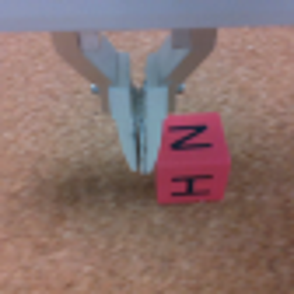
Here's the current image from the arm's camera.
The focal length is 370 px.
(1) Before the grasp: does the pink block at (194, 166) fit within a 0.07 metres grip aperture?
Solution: Yes.
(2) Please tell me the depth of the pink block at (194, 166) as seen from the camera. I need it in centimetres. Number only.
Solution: 17.0
